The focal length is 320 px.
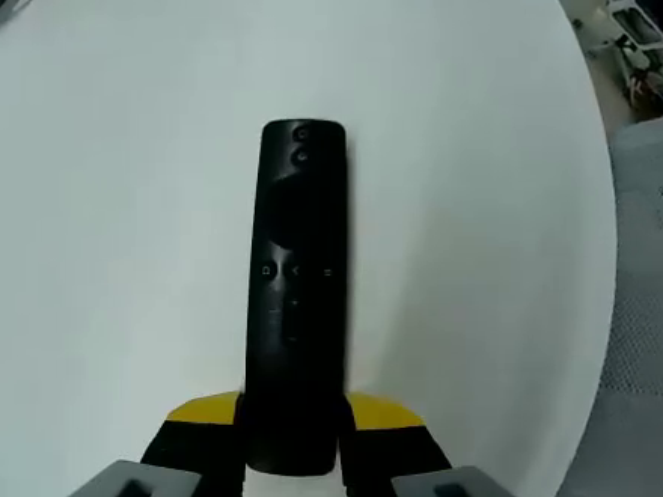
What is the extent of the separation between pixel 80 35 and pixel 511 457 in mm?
420

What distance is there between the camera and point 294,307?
11.3 cm

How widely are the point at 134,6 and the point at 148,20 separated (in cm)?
3.5

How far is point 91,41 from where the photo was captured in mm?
154

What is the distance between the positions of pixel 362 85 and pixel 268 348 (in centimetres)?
13.6

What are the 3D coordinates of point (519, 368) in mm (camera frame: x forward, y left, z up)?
(132, -95, -60)

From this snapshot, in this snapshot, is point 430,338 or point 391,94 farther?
point 391,94

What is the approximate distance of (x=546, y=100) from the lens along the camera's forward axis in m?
0.162

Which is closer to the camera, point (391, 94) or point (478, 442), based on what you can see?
point (478, 442)

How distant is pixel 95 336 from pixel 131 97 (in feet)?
0.452

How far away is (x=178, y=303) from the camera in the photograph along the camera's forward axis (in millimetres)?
128

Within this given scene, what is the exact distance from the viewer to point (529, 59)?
168 millimetres

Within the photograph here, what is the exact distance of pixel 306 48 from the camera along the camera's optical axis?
0.511 ft

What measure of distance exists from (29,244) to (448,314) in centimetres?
23.4

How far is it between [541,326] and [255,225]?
5.86 inches

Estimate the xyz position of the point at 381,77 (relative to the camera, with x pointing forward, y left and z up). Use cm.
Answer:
(15.5, -3.0, 9.2)

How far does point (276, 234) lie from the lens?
0.117 metres

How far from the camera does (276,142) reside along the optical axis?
0.122m

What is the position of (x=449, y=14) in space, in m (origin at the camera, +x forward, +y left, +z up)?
(0.171, -0.090, 0.164)

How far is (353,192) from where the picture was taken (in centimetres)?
14.2
